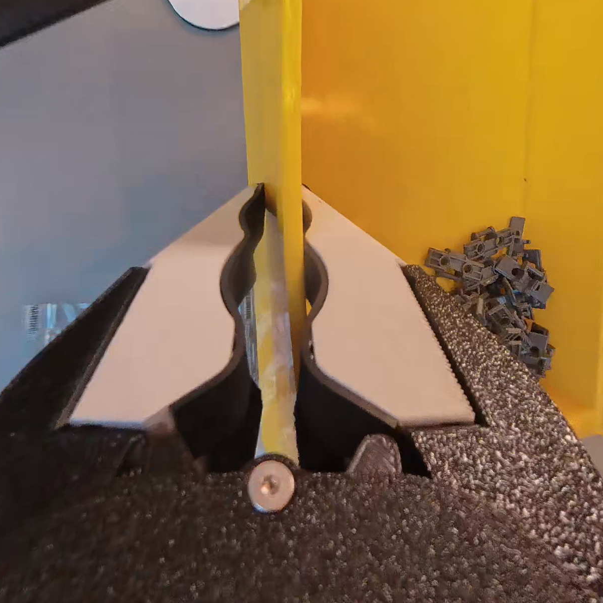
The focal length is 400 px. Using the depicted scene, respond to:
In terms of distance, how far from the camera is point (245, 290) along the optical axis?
0.108 meters

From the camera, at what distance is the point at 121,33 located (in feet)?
0.774

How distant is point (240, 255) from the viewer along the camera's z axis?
0.100 metres

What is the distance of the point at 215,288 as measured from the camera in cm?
8.9

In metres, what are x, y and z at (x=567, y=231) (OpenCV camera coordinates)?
(0.160, -0.045, 0.247)

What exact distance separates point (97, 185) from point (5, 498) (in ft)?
0.733

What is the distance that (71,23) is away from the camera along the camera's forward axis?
0.752 feet

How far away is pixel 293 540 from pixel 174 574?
14mm

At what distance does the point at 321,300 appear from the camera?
9.5 centimetres

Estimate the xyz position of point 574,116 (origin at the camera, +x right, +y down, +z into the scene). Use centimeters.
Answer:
(15.6, -10.8, 22.3)

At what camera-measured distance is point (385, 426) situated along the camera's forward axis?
0.069 meters

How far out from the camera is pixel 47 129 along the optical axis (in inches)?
9.05

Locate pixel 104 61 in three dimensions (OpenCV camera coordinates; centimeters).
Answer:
(-13.0, -15.8, 23.5)

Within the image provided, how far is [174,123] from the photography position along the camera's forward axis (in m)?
0.246

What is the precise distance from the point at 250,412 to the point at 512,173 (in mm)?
214

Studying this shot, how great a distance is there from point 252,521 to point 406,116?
202mm
